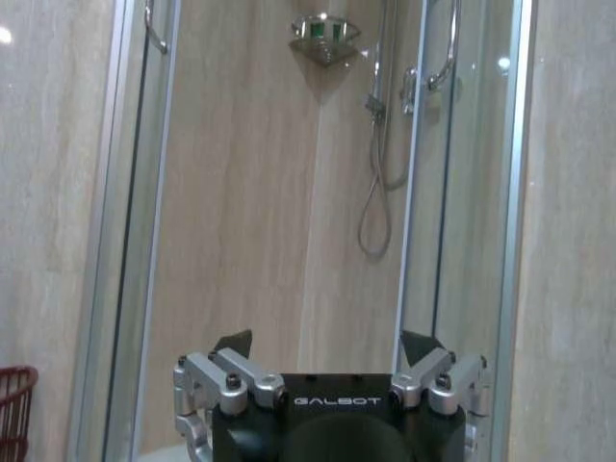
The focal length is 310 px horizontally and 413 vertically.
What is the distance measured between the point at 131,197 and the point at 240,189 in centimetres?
62.8

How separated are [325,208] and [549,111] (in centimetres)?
83.4

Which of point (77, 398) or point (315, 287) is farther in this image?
point (315, 287)

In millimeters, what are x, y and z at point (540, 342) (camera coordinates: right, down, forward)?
(582, 200, 786)

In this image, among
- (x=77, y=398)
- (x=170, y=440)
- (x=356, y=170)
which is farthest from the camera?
(x=356, y=170)

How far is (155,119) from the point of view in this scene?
68.3 centimetres

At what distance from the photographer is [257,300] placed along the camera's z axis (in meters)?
1.339

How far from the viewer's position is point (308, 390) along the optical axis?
0.141m

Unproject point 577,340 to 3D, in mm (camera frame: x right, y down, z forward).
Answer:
(632, 184, 737)

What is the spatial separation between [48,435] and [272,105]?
114.0 centimetres

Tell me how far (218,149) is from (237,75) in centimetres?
24.3

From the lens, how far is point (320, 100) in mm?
1533

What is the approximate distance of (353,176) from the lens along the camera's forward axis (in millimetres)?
1322

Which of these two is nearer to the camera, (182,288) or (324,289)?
(182,288)

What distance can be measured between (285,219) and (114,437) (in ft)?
2.992

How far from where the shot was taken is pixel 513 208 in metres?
0.843

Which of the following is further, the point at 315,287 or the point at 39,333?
the point at 315,287

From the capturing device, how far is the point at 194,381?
15.7 cm

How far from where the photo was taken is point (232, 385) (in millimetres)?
137

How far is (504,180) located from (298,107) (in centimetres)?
90.1

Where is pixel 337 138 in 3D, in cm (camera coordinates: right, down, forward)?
(12.7, -33.2, 142.3)

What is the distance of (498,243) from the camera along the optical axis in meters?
0.871

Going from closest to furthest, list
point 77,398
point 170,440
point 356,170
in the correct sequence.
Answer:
point 77,398, point 170,440, point 356,170
